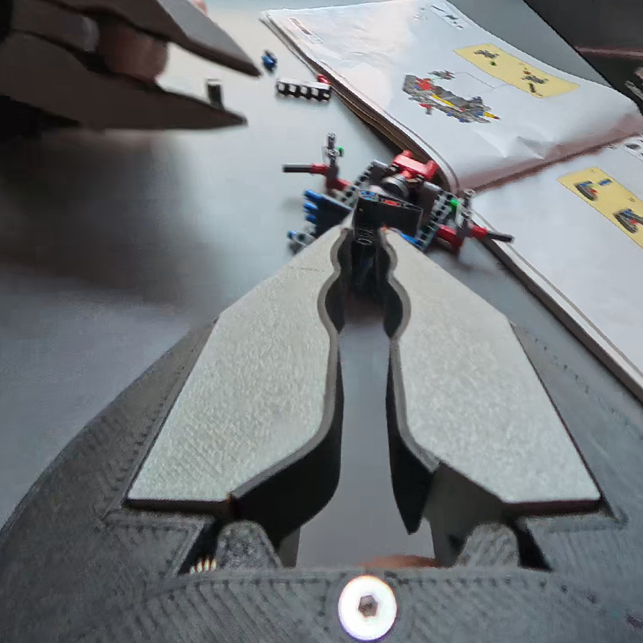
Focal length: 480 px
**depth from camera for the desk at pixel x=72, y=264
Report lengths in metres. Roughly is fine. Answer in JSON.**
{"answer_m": 0.23}

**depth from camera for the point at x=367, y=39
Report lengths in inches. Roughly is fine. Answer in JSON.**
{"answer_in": 15}

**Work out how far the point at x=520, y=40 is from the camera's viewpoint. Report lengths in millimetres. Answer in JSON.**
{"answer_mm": 414}

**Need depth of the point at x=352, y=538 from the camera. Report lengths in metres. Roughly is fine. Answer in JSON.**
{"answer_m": 0.17}

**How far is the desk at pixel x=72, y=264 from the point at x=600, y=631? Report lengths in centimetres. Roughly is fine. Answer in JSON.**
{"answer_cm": 24}

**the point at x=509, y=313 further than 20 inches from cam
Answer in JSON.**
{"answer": false}

